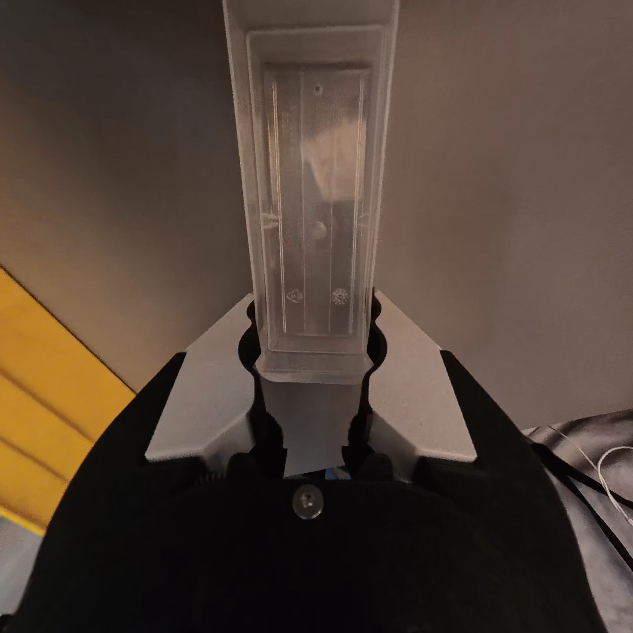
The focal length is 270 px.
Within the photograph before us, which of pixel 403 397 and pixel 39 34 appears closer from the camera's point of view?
pixel 403 397

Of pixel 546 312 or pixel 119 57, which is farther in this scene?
pixel 546 312

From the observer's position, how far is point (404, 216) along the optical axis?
5.91 inches

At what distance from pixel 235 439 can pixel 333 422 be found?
185 mm

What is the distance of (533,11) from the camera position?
0.11m

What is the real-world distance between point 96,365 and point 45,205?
118 mm

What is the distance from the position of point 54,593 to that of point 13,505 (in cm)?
15.9

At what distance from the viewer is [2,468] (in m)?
0.14

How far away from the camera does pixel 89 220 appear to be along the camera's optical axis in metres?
0.16

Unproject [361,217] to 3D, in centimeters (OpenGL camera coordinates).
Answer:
(2.2, 4.9, -13.1)

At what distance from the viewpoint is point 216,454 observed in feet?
0.21

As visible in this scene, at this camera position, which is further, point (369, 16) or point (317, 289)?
point (317, 289)

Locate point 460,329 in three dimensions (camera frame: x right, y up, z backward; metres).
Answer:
(0.101, -0.009, -0.185)

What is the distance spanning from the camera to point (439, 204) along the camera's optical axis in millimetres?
146

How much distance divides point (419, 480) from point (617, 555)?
1.088ft

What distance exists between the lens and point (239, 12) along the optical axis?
9.4cm

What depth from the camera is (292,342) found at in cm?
14.8
